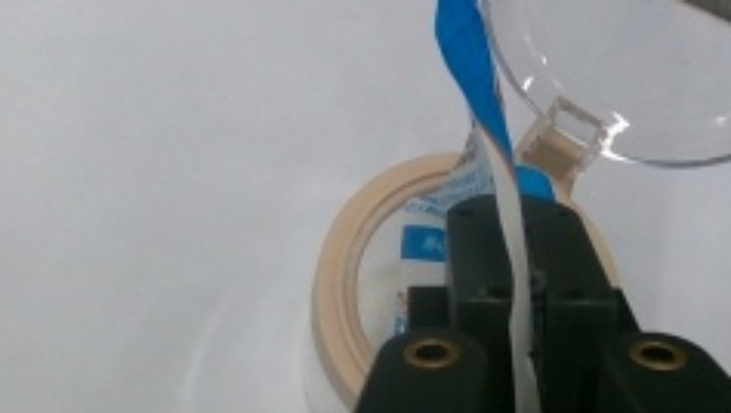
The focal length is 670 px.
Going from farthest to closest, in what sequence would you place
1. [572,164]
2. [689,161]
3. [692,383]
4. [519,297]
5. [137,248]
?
[137,248], [572,164], [689,161], [519,297], [692,383]

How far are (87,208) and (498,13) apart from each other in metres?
0.17

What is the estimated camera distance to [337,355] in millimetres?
154

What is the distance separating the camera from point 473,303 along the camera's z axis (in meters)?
0.09

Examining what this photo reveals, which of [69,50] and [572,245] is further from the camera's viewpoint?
[69,50]

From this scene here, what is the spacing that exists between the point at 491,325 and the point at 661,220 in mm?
238

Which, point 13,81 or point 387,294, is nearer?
point 387,294

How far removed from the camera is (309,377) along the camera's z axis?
0.24 meters

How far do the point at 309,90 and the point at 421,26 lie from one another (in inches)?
2.49

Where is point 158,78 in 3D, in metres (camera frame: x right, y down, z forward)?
(-0.080, -0.050, 0.286)

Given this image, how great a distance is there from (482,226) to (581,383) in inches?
1.37

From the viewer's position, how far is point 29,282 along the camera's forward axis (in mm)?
247

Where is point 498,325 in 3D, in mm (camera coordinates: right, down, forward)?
(18, 16, 86)

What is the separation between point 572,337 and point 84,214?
0.22m

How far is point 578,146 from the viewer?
17.1cm

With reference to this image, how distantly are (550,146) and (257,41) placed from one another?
16.3cm

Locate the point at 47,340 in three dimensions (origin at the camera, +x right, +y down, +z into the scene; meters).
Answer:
(-0.106, 0.046, 0.239)

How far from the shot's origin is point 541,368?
0.08m

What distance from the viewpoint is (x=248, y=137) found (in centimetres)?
28.0

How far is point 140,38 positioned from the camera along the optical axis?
293 mm

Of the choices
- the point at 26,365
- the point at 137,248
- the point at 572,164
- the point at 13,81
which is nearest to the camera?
the point at 572,164

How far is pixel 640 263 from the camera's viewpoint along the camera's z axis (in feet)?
0.92

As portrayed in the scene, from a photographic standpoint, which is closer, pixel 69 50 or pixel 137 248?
pixel 137 248
